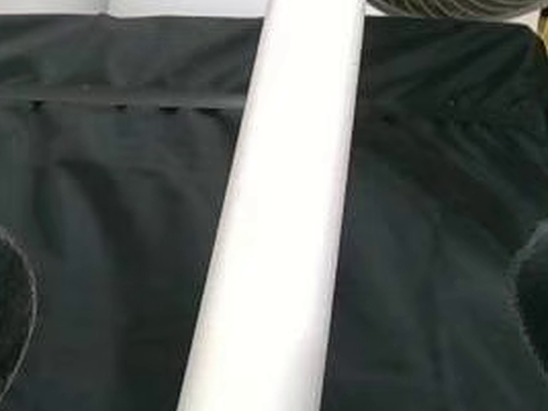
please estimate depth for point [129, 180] 407 mm
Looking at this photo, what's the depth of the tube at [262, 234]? 235 mm
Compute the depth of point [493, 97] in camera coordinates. 497 mm
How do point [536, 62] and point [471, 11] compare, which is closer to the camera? point [536, 62]
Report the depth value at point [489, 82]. 509 mm
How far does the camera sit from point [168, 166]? 417 mm
